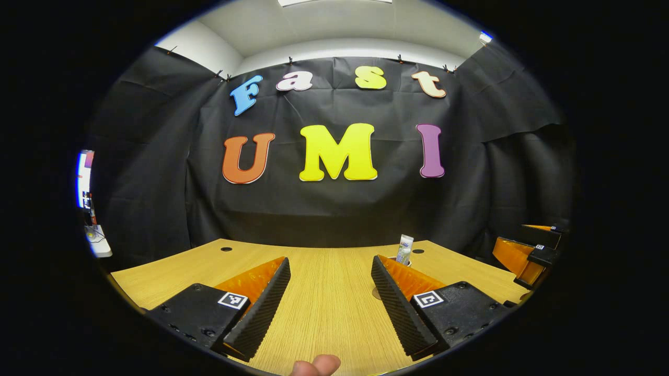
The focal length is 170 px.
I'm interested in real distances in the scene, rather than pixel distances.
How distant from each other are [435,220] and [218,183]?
4.849 ft

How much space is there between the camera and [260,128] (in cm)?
99.6

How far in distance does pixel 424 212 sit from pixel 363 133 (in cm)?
68.7

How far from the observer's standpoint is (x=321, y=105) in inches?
38.94

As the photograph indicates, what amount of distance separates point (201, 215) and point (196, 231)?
5.47 inches

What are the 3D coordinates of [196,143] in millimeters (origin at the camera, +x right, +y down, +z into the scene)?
(-1045, -417, 912)

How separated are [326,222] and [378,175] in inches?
17.03

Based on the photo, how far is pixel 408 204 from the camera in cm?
97.3

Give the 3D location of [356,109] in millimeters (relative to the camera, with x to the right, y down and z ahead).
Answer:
(148, -611, 975)

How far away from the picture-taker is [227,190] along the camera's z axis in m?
0.940

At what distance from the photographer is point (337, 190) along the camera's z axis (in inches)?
37.37

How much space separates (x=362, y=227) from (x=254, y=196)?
689mm

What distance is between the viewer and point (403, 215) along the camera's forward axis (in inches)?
38.18

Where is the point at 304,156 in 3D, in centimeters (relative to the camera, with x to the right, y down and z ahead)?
(-17.8, -24.1, 98.7)

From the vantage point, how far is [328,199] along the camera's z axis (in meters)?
0.948

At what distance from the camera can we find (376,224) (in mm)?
959

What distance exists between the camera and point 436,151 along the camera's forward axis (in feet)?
3.095

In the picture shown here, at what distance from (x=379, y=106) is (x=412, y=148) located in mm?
394
